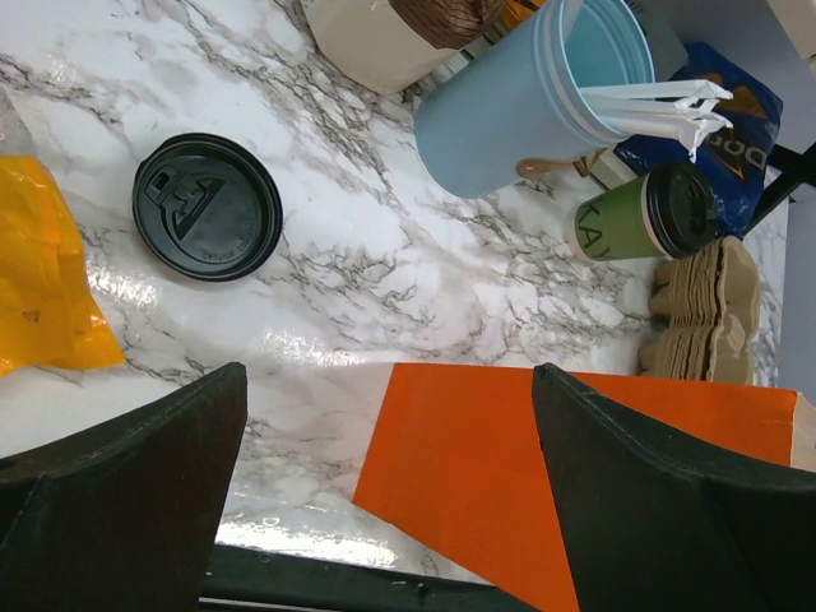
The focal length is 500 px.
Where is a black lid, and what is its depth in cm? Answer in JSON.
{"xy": [208, 213], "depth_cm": 32.2}
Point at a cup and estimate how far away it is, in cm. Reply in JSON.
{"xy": [661, 213], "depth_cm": 42.9}
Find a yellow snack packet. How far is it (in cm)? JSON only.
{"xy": [52, 321], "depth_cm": 22.7}
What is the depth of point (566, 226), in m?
0.53
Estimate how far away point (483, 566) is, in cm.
25.2
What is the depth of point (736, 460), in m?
0.08
